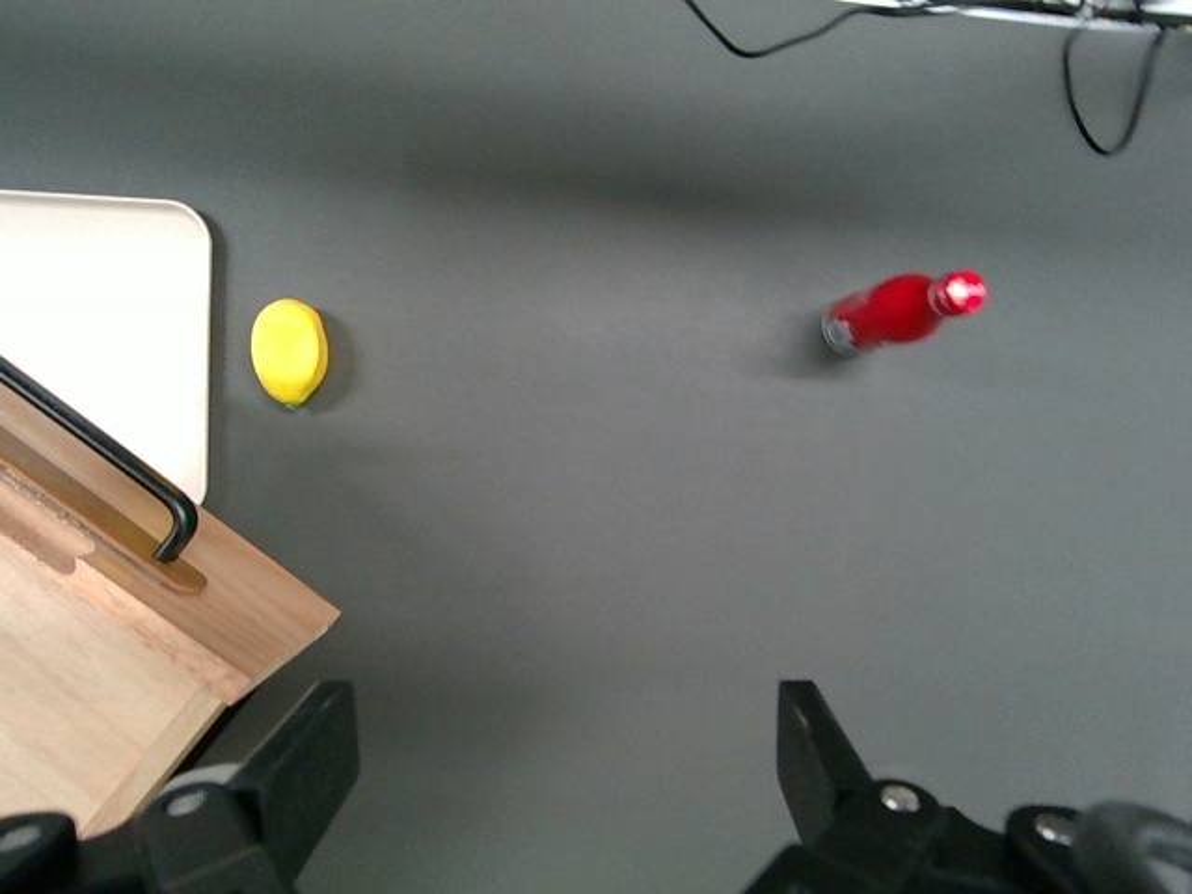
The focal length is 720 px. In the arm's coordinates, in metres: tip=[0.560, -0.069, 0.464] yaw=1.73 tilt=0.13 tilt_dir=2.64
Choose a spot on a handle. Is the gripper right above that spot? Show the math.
Handle: at (123, 459)
Spot straight below the gripper: (554, 495)
Offset right in the picture ≈ -0.207 m
Offset up in the picture ≈ 0.048 m
Picture right, in the arm's axes = (cos(yaw), sin(yaw)) = (cos(1.73), sin(1.73)) = (-0.159, 0.987)
Picture up, in the arm's axes = (-sin(yaw), cos(yaw)) = (-0.987, -0.159)
Move = offset right · picture right + offset up · picture up = -0.207 · (-0.159, 0.987) + 0.048 · (-0.987, -0.159) = (-0.014, -0.212) m
Target = tip + move = (0.560, -0.069) + (-0.014, -0.212) = (0.546, -0.281) m
Length of the move = √((-0.014)² + (-0.212)²) = 0.212 m
Lined up (within 0.02 m)? 0.212 ≥ 0.02, so no
